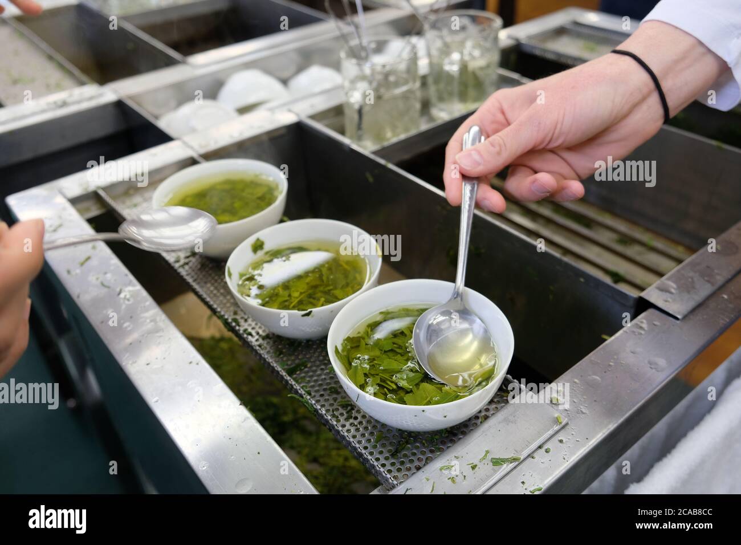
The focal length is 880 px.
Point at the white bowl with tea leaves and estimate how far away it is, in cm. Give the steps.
Location: (395, 363)
Endpoints: (328, 335), (501, 379)
Size in the image = √((501 - 328)² + (379 - 335)²) = 179 px
Actual size ≈ 13.7 cm
Depth = focal length × actual size / size in the image = 880 × 13.7 / 179 = 67.4 cm
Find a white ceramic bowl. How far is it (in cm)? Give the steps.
Location: (407, 298)
Endpoints: (330, 328), (503, 377)
Size in the image = √((503 - 330)² + (377 - 328)²) = 180 px
Actual size ≈ 13.9 cm
Depth = focal length × actual size / size in the image = 880 × 13.9 / 180 = 68.0 cm
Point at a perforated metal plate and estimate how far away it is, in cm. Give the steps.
Location: (312, 373)
Endpoints: (98, 192), (427, 462)
Size in the image = √((427 - 98)² + (462 - 192)²) = 426 px
Actual size ≈ 33.6 cm
Depth = focal length × actual size / size in the image = 880 × 33.6 / 426 = 69.4 cm
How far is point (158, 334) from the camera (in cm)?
73.8
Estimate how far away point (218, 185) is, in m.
0.896
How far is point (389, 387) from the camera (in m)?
0.659
